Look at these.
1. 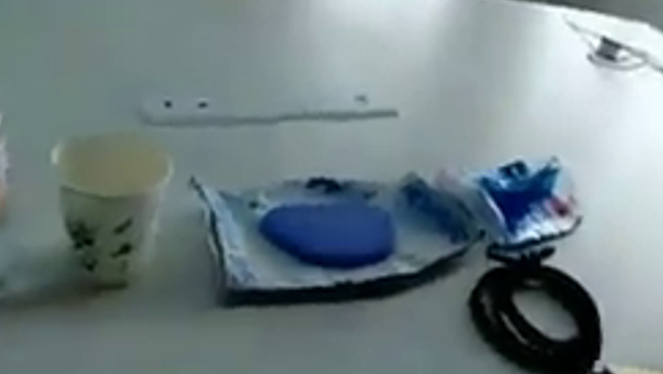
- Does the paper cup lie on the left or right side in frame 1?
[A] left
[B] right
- [A]
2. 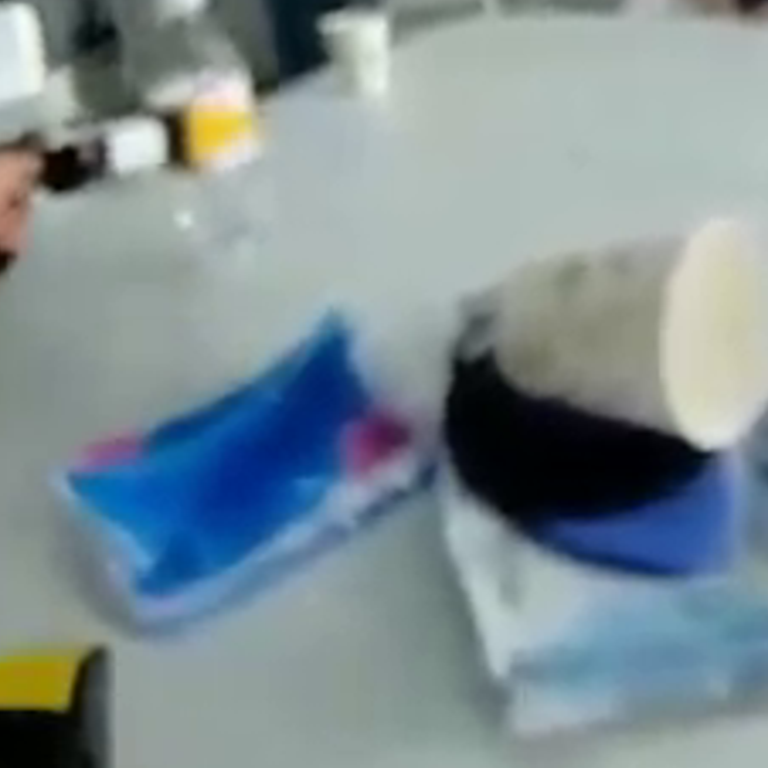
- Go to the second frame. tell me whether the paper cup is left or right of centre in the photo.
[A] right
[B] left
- [A]
